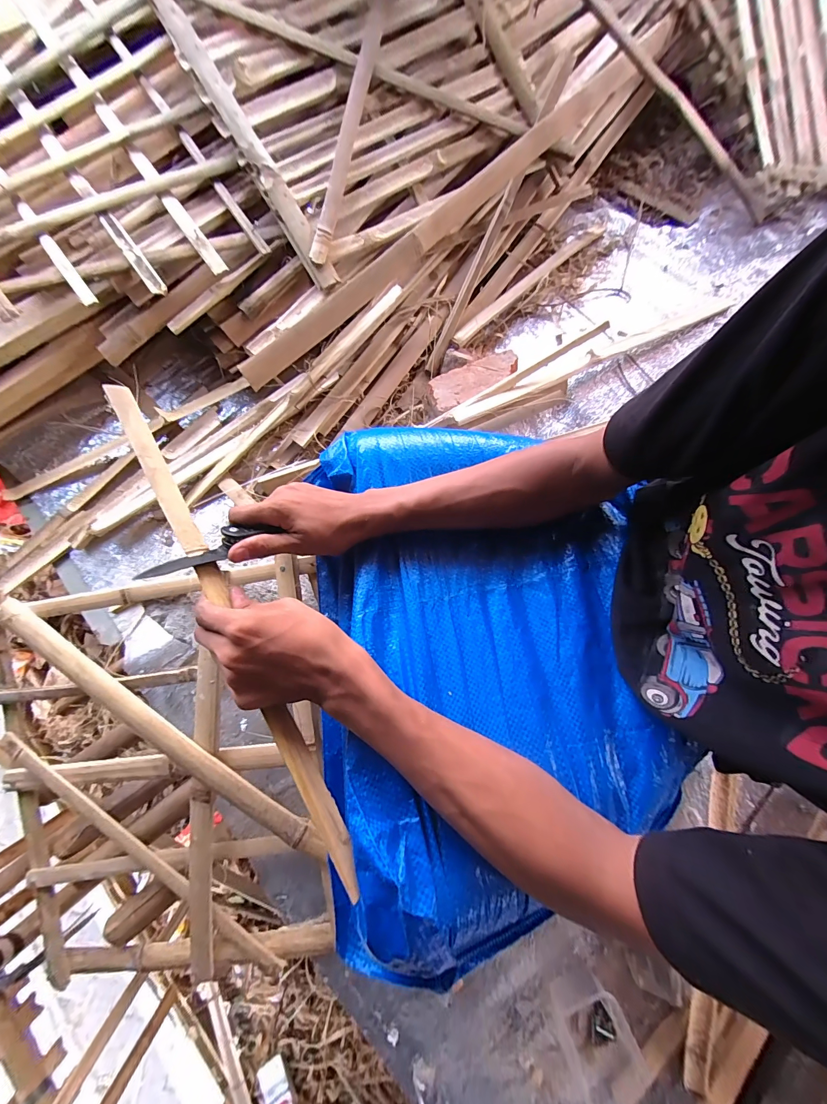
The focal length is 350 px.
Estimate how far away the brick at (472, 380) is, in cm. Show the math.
Opposite edges: (427, 402), (515, 355)
Physical size ≈ 17.0 cm
Size in the image = √((515 − 427)² + (402 − 355)²) = 100 px
Depth = focal length × physical size ÷ size in the image = 350 × 17.0 ÷ 100 = 59.5 cm
